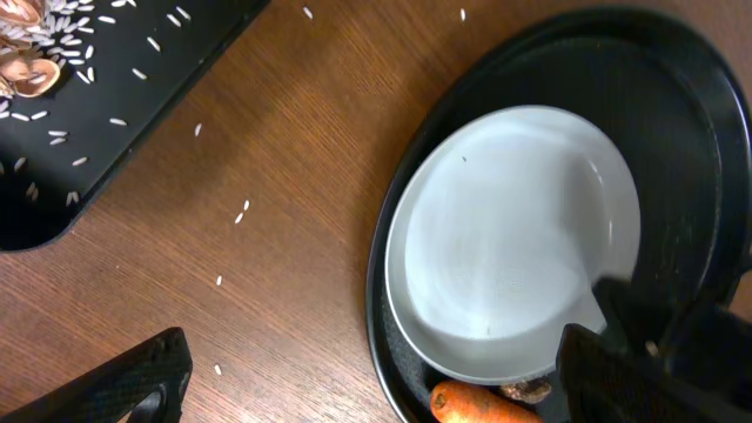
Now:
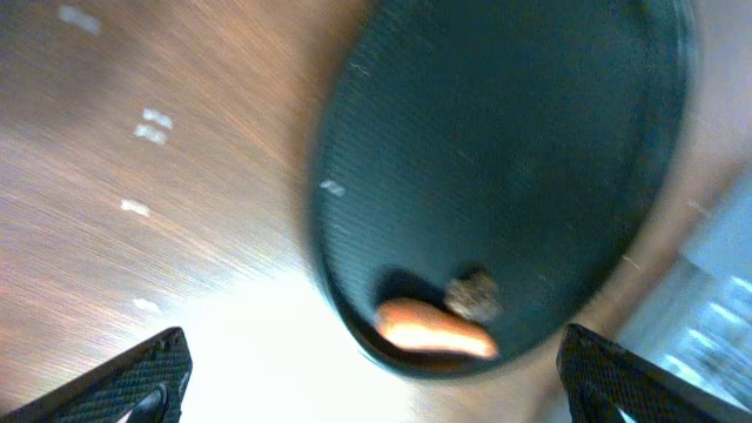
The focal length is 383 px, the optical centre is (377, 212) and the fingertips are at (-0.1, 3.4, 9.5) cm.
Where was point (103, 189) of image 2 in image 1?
[197, 266]
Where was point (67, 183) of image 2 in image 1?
[171, 261]
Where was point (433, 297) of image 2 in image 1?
[490, 385]
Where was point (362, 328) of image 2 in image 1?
[411, 404]
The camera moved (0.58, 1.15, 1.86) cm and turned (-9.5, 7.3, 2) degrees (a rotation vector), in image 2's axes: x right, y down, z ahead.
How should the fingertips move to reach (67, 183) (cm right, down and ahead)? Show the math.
Match in image 1: (171, 261)
Lens distortion: small, but the parallax is too slight for a reliable depth
Depth by eye: about 17.7 cm
Right of the camera: about -14.5 cm
Down from the camera: about -1.3 cm
Offset = (right, down, depth) - fingertips = (-14.5, -1.3, 17.7) - (-0.1, 3.4, 9.5) = (-14.4, -4.7, 8.2) cm
Between the fingers? no
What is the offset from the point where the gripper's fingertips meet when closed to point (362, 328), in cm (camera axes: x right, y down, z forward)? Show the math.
Match in image 1: (411, 404)
Lens distortion: small
Corrected for the turn = (411, 404) rotated by (9.5, -7.3, -2) degrees = (367, 329)
Disparity in x = 367 - 362 = 5 px, too small to triangulate
Depth by eye: about 27.2 cm
Right of the camera = (x - centre x) * depth / focal length = (362 - 377) * 27.2 / 383 = -1.1 cm
Down from the camera = (y - centre y) * depth / focal length = (328 - 212) * 27.2 / 383 = 8.2 cm
Offset = (right, down, depth) - fingertips = (-1.1, 8.2, 27.2) - (-0.1, 3.4, 9.5) = (-1.0, 4.8, 17.7) cm
Between the fingers? no
